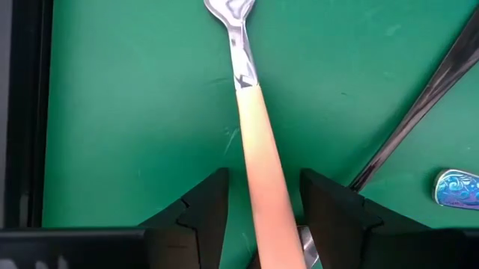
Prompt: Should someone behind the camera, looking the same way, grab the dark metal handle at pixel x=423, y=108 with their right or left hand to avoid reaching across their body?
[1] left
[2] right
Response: 2

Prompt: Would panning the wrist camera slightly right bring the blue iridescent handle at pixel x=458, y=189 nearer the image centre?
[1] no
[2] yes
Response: 2

